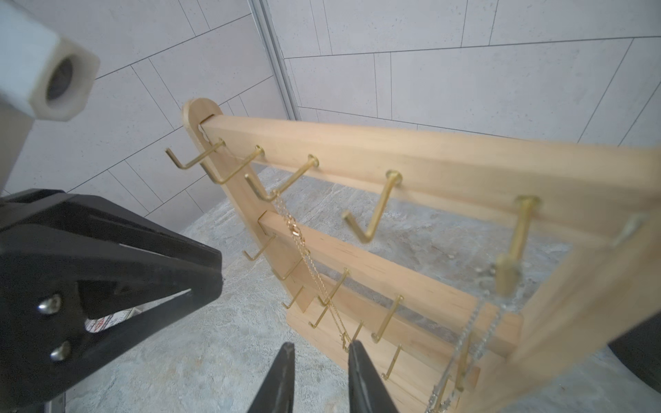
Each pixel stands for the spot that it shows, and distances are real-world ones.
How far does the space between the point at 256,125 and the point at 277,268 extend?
0.17 meters

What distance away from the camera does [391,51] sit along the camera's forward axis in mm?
437

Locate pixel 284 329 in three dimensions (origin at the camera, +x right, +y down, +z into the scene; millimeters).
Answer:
(-52, 153, 344)

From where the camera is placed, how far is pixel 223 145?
0.16 meters

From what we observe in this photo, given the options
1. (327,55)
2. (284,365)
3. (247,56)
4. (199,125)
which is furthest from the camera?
(247,56)

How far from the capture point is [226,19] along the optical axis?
1.802 feet

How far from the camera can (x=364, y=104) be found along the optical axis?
1.797 ft

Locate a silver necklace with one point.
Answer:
[465, 332]

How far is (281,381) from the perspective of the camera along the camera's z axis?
7.1 cm

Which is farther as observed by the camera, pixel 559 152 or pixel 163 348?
pixel 163 348

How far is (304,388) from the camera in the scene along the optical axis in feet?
0.94

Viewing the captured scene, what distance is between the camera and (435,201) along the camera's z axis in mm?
83

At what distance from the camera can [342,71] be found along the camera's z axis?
1.751ft

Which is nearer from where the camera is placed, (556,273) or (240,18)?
(556,273)

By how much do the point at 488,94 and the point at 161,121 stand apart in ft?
2.17

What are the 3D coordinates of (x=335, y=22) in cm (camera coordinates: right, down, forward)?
(3.2, -37.7, 47.7)

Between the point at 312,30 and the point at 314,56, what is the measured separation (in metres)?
0.05

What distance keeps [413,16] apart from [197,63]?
473mm
